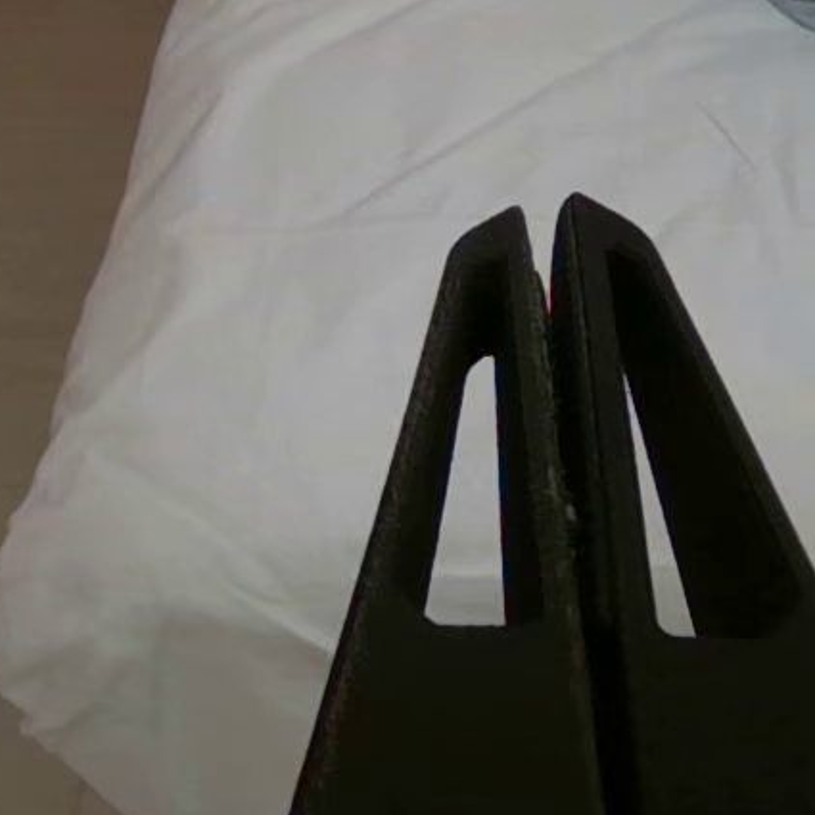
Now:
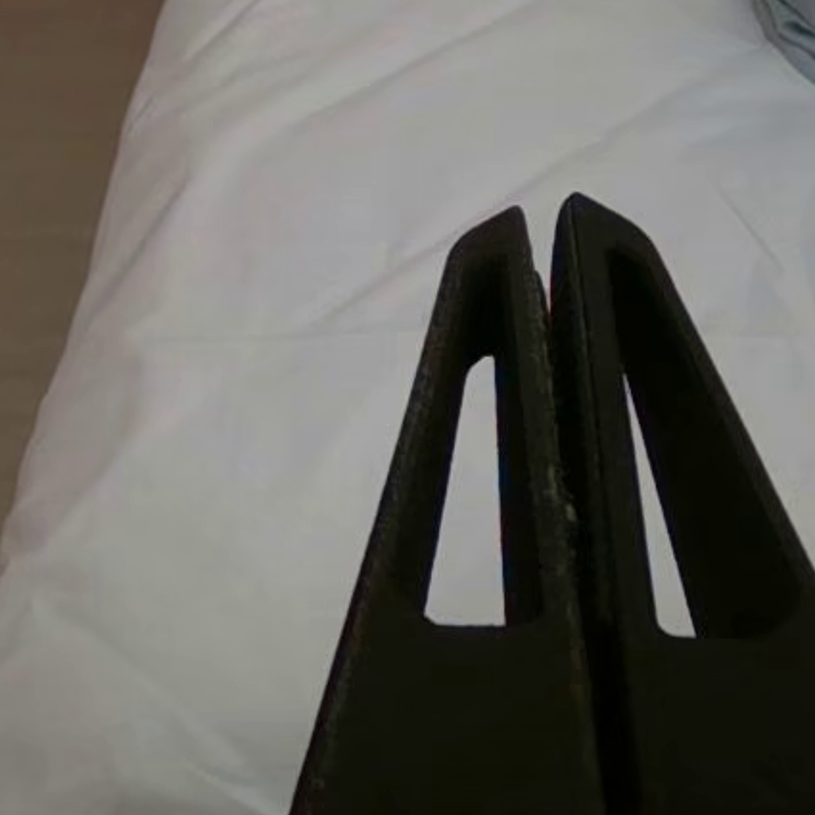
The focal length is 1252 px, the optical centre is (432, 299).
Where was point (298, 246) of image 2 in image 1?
[319, 153]
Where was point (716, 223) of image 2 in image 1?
[697, 133]
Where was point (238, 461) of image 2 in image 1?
[269, 329]
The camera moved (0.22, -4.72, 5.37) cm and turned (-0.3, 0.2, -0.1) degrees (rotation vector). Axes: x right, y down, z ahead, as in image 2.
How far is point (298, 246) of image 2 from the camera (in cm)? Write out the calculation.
Same point in image 1: (319, 153)
Lens distortion: small
Without the rotation = (319, 153) rotated by (0.3, -0.2, 0.1) degrees = (315, 146)
Parallax in y = 146 - 246 = -100 px
Pixels from centre = 146 - 299 = -153 px
Depth = (focal length × move down - pixels from centre × move ahead) / parallax = (1252 × (-4.72) - (-153) × 5.37) / (-100) = (-5909.44 - (-821.61)) / (-100) = -5087.83 / (-100) = 50.9 cm
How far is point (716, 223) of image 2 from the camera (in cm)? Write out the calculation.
Same point in image 1: (697, 133)
Lens distortion: small
Without the rotation = (697, 133) rotated by (0.3, -0.2, 0.1) degrees = (693, 127)
Parallax in y = 127 - 223 = -96 px
Pixels from centre = 127 - 299 = -172 px
Depth = (focal length × move down - pixels from centre × move ahead) / parallax = (1252 × (-4.72) - (-172) × 5.37) / (-96) = (-5909.44 - (-923.64)) / (-96) = -4985.8 / (-96) = 51.9 cm
